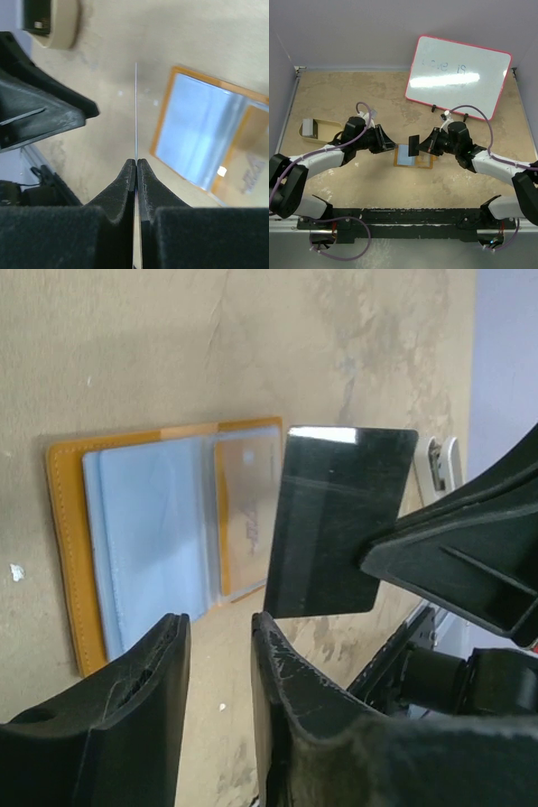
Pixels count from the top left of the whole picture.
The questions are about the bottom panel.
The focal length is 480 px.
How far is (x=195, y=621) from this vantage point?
265 mm

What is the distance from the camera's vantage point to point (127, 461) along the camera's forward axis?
0.673ft

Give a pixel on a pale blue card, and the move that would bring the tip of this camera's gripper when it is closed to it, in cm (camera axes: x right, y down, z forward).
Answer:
(149, 550), offset (-4.2, -2.1, 7.9)

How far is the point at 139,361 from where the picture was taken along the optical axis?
210 mm

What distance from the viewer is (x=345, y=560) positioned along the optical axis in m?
0.21

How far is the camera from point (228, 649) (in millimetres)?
293

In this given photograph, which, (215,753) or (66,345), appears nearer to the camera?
(66,345)

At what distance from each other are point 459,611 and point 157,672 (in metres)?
0.17

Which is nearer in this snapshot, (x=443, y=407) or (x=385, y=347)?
(x=385, y=347)

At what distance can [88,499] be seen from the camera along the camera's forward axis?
0.619 feet

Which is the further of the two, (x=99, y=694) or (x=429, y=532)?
(x=429, y=532)

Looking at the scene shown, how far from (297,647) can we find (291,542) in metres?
0.19

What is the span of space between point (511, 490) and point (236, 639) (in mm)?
173

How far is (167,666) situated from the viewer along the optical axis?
96mm

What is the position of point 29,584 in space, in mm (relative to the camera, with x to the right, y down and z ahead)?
(-93, 18, 182)

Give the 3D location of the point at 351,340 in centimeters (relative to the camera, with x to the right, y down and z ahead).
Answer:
(6.1, -14.8, 36.4)

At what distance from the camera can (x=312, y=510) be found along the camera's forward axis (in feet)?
0.64

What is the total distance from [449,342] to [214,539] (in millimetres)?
430
